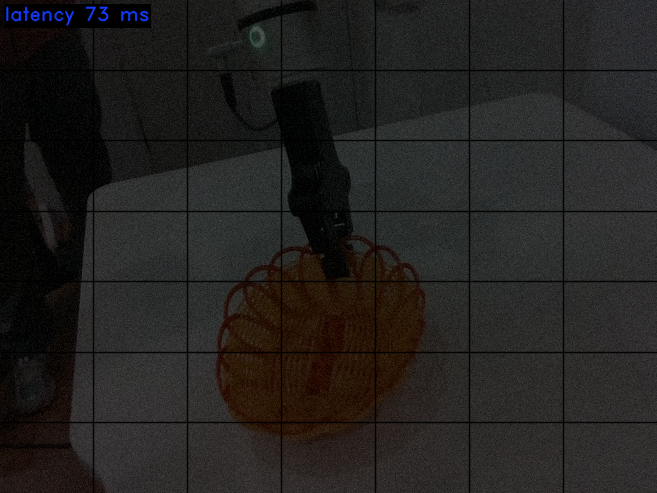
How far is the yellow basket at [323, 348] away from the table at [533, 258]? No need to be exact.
Approx. 22 cm.
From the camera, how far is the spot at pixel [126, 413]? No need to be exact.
Approx. 44 cm.
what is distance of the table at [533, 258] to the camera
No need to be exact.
Approx. 55 cm.
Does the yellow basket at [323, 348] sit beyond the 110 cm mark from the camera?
No.
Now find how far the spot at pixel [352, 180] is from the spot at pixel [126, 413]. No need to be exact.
Approx. 36 cm.
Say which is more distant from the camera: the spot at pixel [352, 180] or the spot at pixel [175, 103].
The spot at pixel [175, 103].
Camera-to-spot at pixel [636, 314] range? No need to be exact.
Approx. 48 cm.
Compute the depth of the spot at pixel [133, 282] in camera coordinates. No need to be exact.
Approx. 57 cm.
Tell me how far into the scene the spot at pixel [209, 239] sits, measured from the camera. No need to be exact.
Approx. 62 cm.
